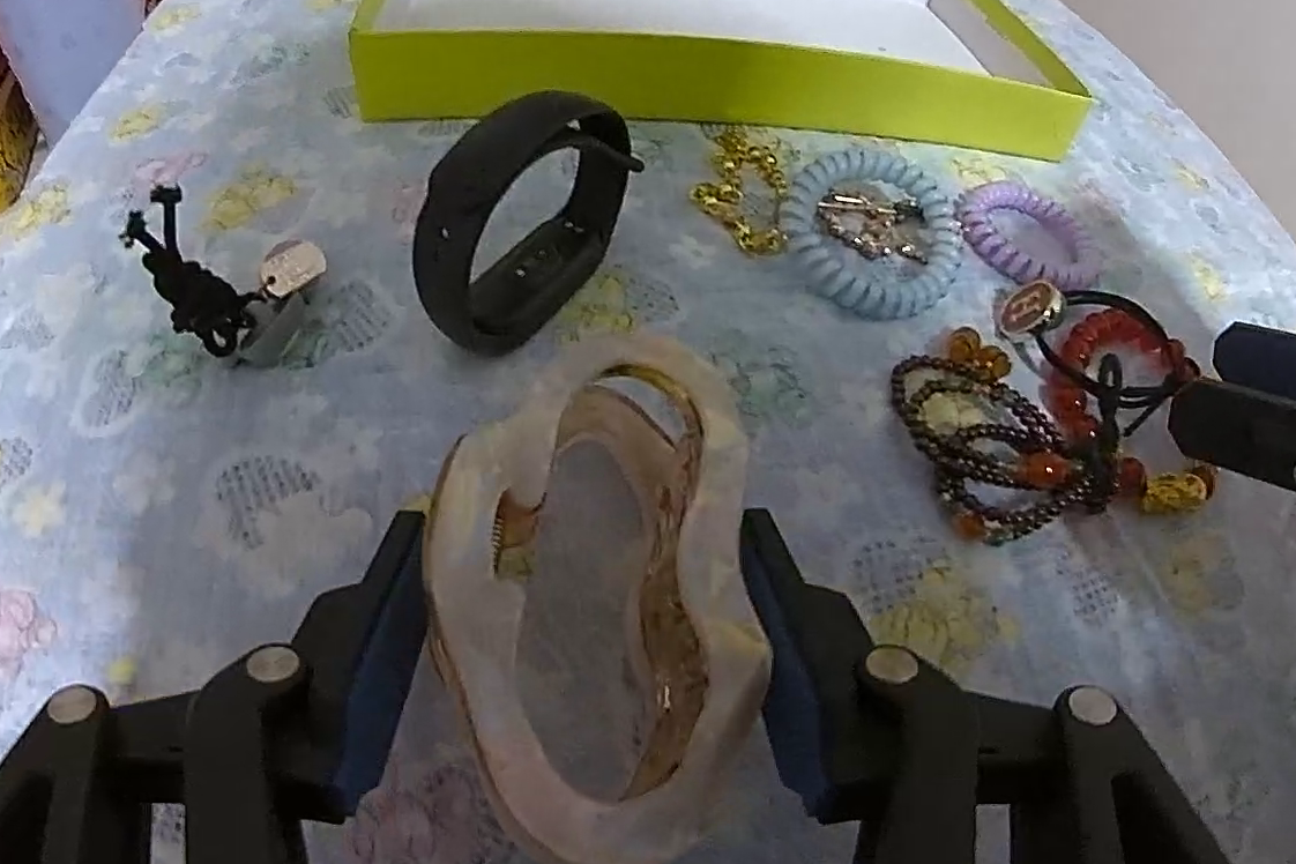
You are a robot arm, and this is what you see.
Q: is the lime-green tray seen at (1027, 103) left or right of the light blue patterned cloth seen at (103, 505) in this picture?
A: right
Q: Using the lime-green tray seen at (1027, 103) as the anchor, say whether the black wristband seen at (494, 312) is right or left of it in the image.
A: left
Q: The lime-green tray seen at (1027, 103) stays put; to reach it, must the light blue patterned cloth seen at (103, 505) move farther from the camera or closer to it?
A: farther
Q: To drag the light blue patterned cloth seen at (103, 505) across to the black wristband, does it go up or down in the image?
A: up
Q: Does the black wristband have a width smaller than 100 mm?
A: Yep.
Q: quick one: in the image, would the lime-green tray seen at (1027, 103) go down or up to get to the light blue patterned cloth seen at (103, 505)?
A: down
